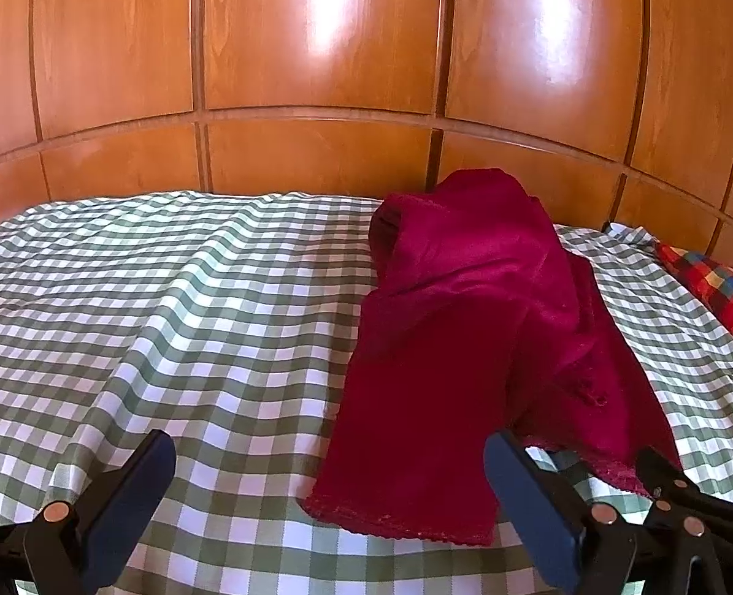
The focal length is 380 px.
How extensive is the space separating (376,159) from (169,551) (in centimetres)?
59.9

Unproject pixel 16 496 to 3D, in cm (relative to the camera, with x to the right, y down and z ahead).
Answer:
(-21.3, 11.8, 13.3)

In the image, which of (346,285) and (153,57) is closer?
(346,285)

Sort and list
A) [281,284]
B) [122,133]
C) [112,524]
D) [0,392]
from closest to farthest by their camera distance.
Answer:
[112,524] → [0,392] → [281,284] → [122,133]

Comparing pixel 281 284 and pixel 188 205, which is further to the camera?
pixel 188 205

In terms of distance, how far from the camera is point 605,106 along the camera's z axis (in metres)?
0.536

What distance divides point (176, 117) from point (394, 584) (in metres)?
0.687

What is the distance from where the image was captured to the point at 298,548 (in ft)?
0.518

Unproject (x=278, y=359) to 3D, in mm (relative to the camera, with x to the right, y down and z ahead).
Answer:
(-66, 47, 281)

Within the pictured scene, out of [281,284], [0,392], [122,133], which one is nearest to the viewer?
[0,392]

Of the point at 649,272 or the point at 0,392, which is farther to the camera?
the point at 649,272

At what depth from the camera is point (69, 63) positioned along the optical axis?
1.450ft

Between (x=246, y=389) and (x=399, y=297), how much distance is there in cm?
12.7

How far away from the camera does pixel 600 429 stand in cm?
20.0

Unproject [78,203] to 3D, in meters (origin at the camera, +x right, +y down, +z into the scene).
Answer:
(-0.499, -0.182, 0.519)

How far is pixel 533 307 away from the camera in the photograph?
0.296 metres

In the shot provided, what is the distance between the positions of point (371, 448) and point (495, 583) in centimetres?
10.3

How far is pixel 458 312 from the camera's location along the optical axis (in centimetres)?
26.0

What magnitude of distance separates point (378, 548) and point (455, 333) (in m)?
0.140

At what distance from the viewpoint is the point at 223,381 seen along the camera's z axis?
0.828 ft

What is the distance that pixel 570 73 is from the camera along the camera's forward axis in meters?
0.510

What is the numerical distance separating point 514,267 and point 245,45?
0.520m

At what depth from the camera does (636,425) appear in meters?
0.225
